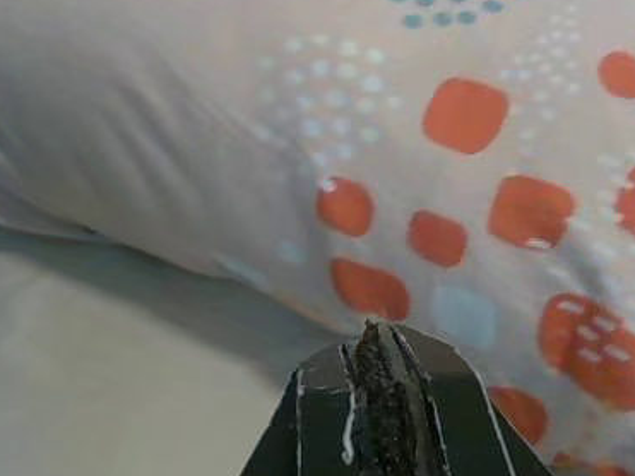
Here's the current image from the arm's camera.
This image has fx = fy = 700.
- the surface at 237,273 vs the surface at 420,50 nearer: The surface at 420,50
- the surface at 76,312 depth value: 40.8 centimetres
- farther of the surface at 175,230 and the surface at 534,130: The surface at 175,230
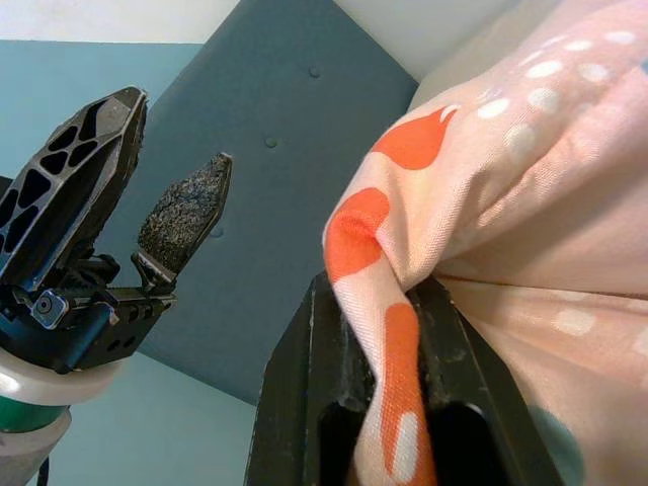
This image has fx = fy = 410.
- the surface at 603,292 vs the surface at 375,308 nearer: The surface at 375,308
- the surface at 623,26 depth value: 8.5 centimetres
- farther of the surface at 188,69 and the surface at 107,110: The surface at 188,69
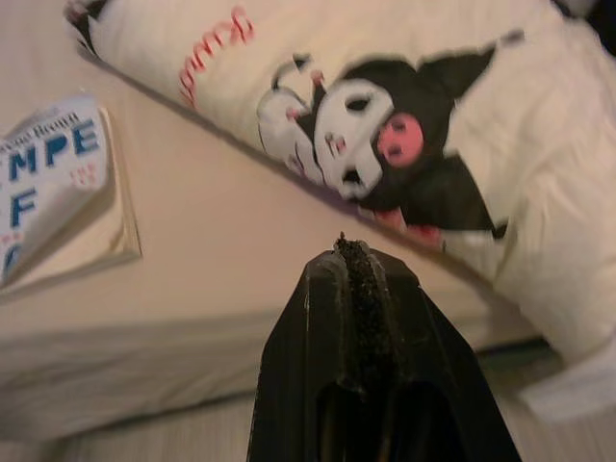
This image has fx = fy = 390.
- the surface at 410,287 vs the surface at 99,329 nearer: The surface at 410,287
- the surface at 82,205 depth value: 36.6 centimetres
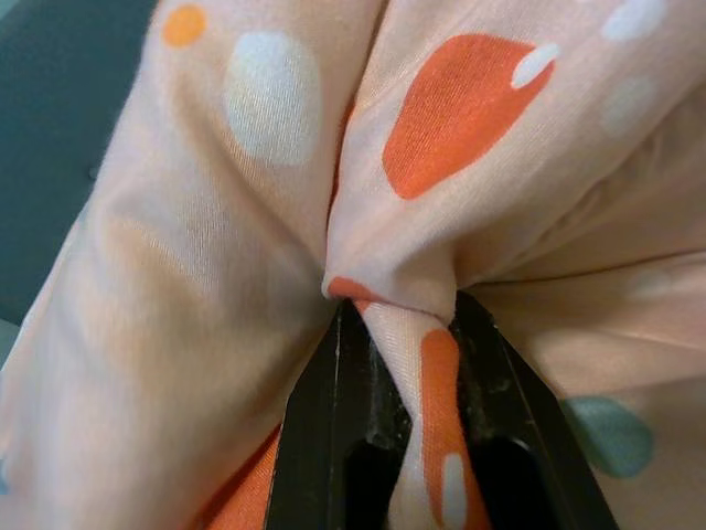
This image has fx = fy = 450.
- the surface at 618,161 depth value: 6.1 centimetres
